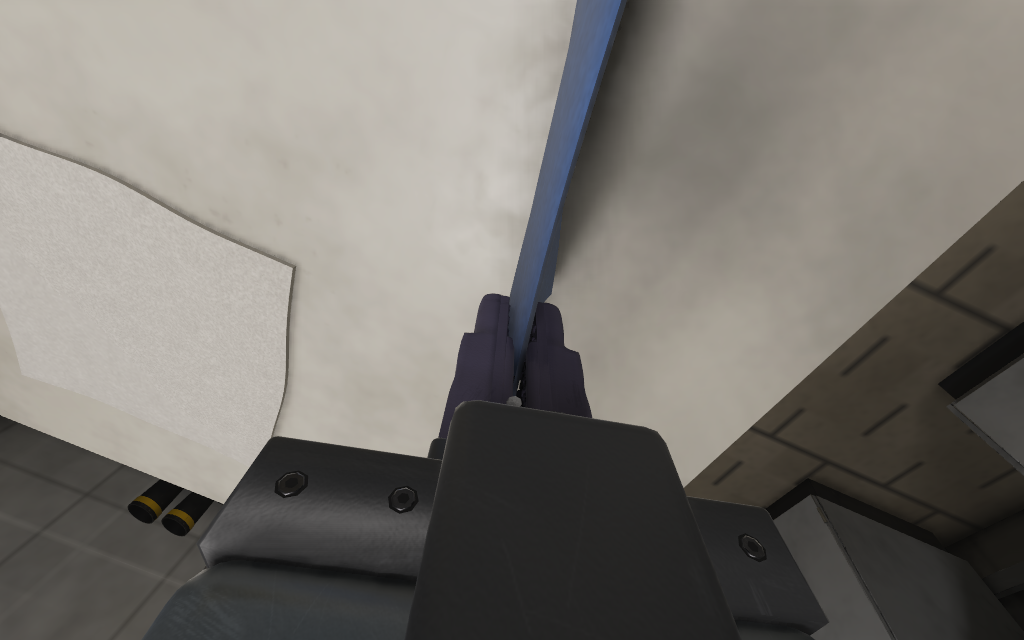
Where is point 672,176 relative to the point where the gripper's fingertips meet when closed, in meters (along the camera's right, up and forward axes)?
(0.097, 0.091, 0.081)

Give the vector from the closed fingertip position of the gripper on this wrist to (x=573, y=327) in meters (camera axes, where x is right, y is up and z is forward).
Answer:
(0.046, -0.003, 0.146)

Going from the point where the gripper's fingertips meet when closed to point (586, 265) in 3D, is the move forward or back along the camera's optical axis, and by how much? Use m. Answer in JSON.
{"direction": "forward", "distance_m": 0.119}

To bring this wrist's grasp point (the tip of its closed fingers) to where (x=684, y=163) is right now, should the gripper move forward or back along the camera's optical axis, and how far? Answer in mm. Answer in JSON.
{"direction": "forward", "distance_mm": 76}

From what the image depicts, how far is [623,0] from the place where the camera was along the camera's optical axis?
8.1 centimetres

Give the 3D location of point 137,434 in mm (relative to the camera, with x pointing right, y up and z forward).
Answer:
(-467, -143, 487)

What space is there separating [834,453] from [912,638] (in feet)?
1.628

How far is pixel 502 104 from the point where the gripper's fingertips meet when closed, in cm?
15.4

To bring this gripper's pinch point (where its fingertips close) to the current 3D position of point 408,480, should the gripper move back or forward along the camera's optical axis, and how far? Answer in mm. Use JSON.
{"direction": "back", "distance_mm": 92}

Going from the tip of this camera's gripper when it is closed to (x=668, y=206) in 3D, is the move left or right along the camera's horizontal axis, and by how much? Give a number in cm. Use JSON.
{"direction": "right", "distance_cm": 9.8}

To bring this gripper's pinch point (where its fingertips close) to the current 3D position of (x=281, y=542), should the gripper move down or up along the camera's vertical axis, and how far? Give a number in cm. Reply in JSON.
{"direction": "down", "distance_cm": 2.8}

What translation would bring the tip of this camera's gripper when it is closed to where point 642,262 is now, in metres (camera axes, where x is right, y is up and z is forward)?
(0.089, 0.043, 0.111)

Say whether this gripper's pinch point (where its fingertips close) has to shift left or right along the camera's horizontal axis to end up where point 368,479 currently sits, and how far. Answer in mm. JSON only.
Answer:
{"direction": "left", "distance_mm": 25}

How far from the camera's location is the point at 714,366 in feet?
0.985

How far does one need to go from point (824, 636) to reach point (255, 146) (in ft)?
5.444

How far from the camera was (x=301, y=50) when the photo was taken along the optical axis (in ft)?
0.785

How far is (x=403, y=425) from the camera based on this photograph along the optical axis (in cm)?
39.5

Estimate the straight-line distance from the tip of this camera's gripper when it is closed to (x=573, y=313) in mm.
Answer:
147

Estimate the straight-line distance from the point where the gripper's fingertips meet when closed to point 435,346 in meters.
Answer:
0.192

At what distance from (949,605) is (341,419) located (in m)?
1.752
